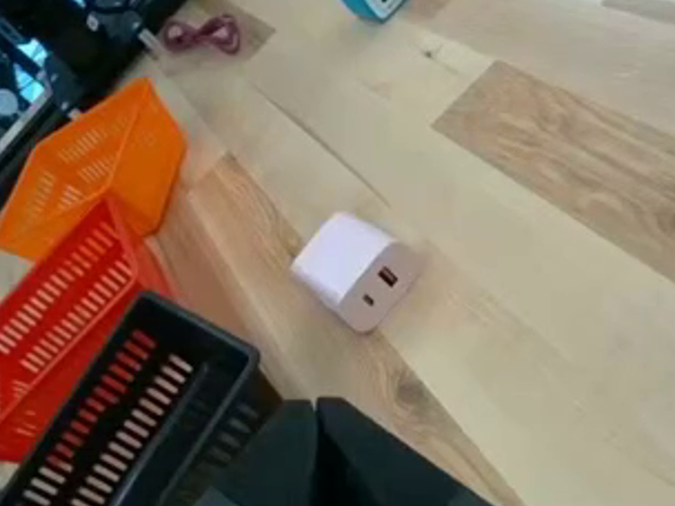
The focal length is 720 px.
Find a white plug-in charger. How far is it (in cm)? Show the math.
Location: (354, 265)
Endpoints: (317, 231), (397, 303)
Size in pixels = √((397 - 317)² + (303 - 231)²) = 108 px
Actual size ≈ 4.9 cm
Distance = focal length · actual size / size in pixels = 720 · 4.9 / 108 = 32.7 cm
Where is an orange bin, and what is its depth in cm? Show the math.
Location: (74, 156)
Endpoints: (1, 247), (180, 132)
Size in pixels = √((180 - 1)² + (247 - 132)²) = 213 px
Actual size ≈ 16.6 cm
Distance = focal length · actual size / size in pixels = 720 · 16.6 / 213 = 56.1 cm
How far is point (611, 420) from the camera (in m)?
0.234
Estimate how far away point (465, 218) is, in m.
0.322
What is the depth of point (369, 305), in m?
0.318
